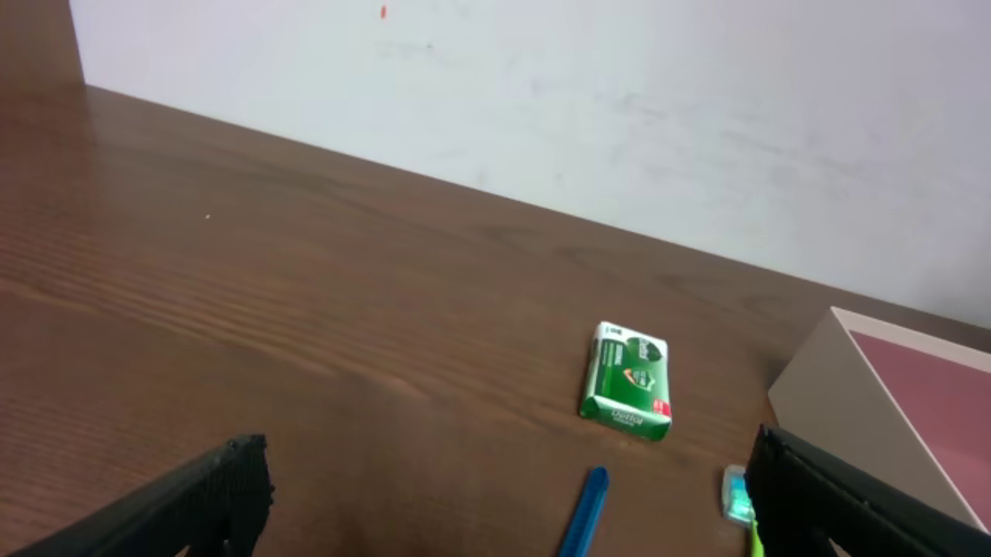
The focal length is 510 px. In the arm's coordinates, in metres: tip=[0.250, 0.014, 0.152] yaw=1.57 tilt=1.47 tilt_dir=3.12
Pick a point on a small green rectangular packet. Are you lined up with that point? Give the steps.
Small green rectangular packet: pixel (627, 376)
Where the gripper would land if lowered straight down: below the picture
Offset right in the picture ≈ 0.126 m
Offset up in the picture ≈ 0.194 m
Picture right, in the arm's axes = (cos(yaw), sin(yaw)) = (cos(1.57), sin(1.57)) = (0.001, 1.000)
Picture up, in the arm's axes = (-sin(yaw), cos(yaw)) = (-1.000, 0.001)
Move = offset right · picture right + offset up · picture up = 0.126 · (0.001, 1.000) + 0.194 · (-1.000, 0.001) = (-0.194, 0.126) m
Target = tip + move = (0.250, 0.014) + (-0.194, 0.126) = (0.056, 0.140) m
Distance to move = √((-0.194)² + 0.126²) = 0.231 m
Lined up (within 0.02 m)? 0.231 ≥ 0.02, so no
